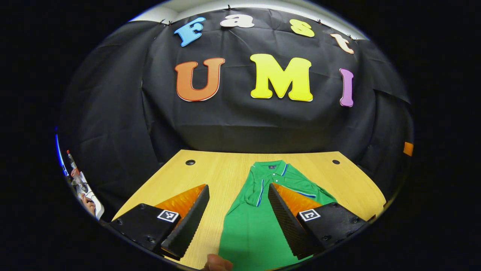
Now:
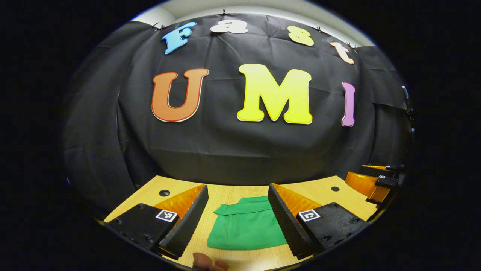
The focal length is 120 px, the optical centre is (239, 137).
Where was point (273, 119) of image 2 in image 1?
[280, 96]
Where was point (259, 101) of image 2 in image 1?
[268, 83]
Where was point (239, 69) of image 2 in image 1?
[251, 58]
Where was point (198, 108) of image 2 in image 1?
[218, 89]
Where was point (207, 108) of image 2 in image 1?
[225, 89]
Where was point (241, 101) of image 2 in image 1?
[253, 83]
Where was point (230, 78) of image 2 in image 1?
[243, 65]
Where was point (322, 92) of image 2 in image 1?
[322, 76]
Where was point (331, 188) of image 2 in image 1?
[332, 161]
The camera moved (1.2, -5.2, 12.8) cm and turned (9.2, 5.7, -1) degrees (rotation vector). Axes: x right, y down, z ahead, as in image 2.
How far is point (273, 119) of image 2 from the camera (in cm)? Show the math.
In image 1: (280, 96)
Lens distortion: too large to triangulate
Estimated depth: about 47.6 cm
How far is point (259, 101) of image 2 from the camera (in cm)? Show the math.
In image 1: (268, 83)
Lens distortion: too large to triangulate
Estimated depth: about 47.1 cm
